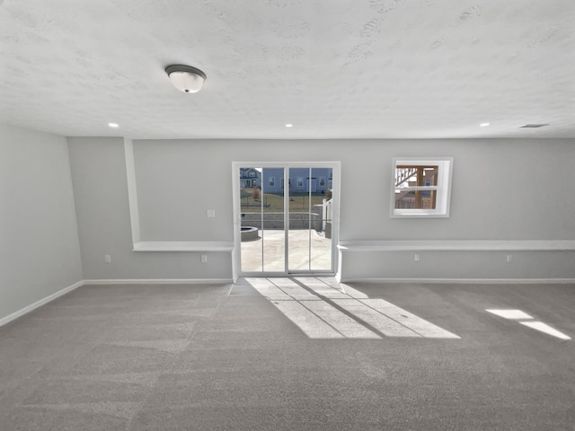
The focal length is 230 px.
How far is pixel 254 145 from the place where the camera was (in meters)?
4.00

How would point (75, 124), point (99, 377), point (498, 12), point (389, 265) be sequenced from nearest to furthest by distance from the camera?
point (498, 12) → point (99, 377) → point (75, 124) → point (389, 265)

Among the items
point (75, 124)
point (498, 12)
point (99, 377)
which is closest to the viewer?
point (498, 12)

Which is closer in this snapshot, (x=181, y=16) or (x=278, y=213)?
(x=181, y=16)

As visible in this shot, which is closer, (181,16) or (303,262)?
(181,16)

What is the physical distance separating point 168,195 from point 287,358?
3.24 meters

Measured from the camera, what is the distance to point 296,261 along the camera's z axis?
14.9 feet

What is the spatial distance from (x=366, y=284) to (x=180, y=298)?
299 cm

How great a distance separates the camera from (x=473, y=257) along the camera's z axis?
13.0 feet

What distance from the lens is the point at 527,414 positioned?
5.57ft

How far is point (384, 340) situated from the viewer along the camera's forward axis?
2.54 m

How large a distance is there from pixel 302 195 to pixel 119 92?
9.43 ft

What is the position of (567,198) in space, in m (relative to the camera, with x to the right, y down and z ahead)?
(4.74, -0.28, 3.98)

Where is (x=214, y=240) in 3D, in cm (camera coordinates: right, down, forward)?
(-130, 44, 418)

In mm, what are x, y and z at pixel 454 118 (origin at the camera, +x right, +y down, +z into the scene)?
(1978, -1146, 2789)

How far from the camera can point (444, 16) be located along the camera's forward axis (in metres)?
1.09

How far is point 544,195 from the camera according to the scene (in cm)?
399

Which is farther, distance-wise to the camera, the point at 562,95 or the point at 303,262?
the point at 303,262

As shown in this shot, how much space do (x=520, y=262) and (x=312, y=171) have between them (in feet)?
12.5

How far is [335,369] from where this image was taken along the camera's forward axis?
214 cm

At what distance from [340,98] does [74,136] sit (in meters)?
4.06

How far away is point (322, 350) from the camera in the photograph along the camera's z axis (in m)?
2.39

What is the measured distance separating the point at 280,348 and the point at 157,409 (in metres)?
1.12
